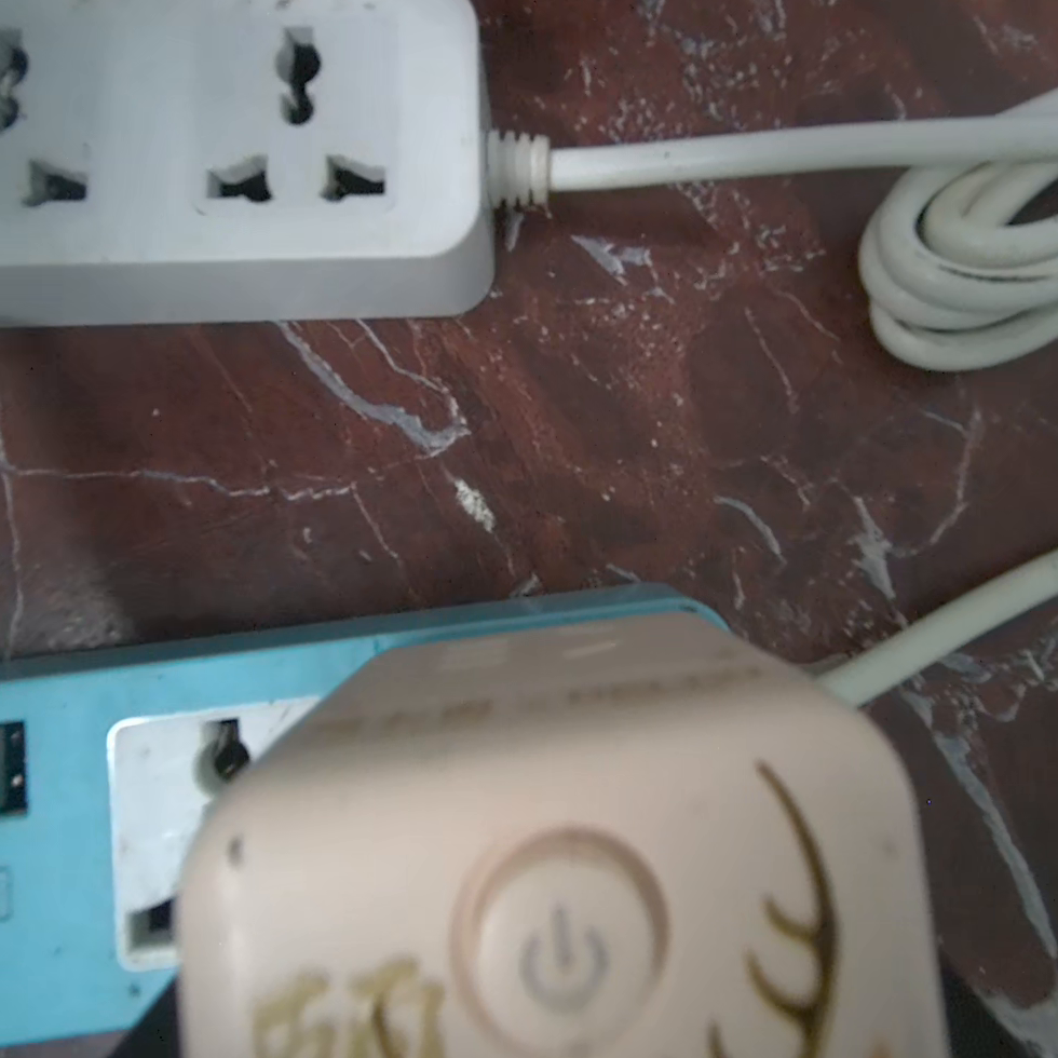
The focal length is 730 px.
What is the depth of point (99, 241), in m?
0.121
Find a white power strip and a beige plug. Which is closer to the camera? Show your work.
White power strip: at (109, 149), depth ~ 12.3 cm
Beige plug: at (555, 882), depth ~ 5.2 cm
Depths: 5.2 < 12.3
Closer: beige plug
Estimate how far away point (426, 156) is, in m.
0.124
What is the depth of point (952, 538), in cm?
15.0
